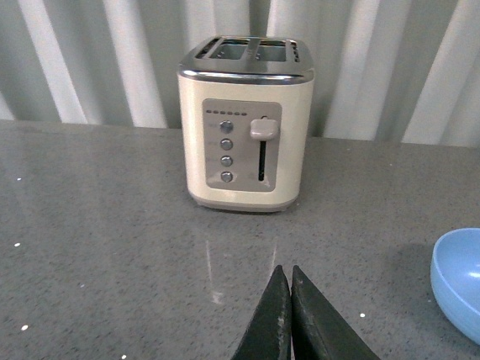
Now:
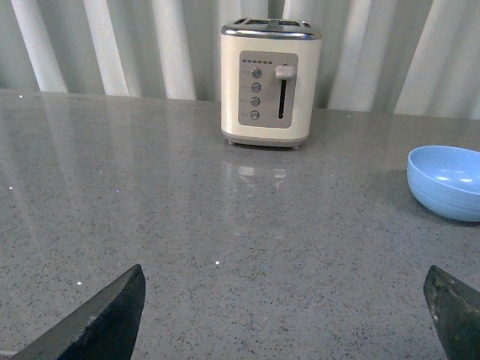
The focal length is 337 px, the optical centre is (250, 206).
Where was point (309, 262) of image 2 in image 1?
out of view
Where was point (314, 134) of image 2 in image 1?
[306, 181]
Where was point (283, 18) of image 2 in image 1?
[267, 35]
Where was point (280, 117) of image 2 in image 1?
[260, 179]
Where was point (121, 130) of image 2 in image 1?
[67, 182]
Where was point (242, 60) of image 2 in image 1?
[206, 111]
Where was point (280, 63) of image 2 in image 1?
[257, 115]
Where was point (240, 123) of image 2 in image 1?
[209, 185]
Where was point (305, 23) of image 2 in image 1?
[294, 45]
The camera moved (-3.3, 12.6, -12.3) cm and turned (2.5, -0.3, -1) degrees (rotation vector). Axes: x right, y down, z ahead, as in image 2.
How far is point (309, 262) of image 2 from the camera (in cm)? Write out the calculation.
Same point in image 1: out of view, so can't triangulate
Estimated depth: about 33.6 cm
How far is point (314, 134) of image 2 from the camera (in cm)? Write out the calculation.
Same point in image 1: (306, 181)
Lens distortion: small
Without the rotation = (306, 181) rotated by (-2.5, 0.3, 1) degrees = (308, 197)
Shift in y = 197 - 134 = 63 px
Pixels from centre = 197 - 206 = -9 px
Depth = (focal length * move down - pixels from centre * move ahead) / shift = (337 * 12.6 - (-9) * (-12.3)) / 63 = (4246.2 - 110.7) / 63 = 4135.5 / 63 = 65.6 cm
